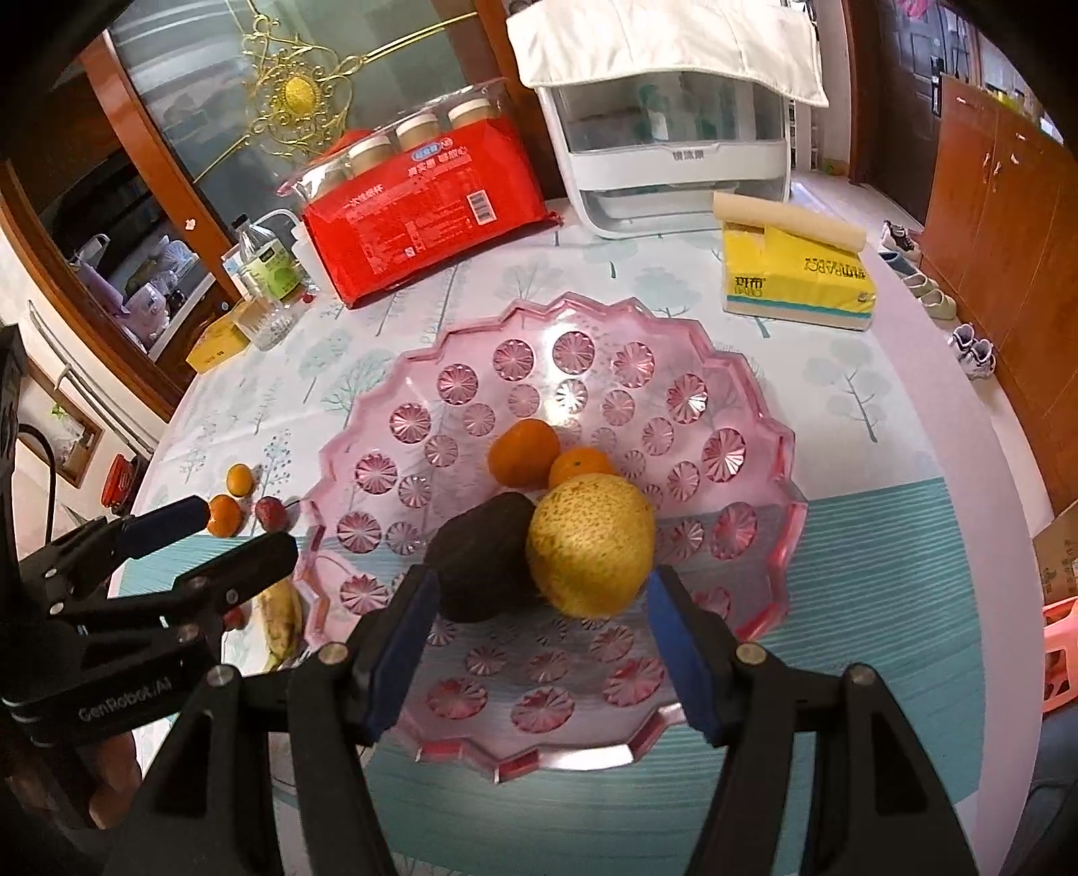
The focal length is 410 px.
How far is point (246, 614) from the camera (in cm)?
28.2
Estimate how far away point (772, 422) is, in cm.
17.9
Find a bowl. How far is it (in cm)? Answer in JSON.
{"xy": [511, 695], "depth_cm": 17.1}
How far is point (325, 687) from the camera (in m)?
0.062
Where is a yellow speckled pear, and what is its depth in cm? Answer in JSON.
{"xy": [593, 527], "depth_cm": 16.5}
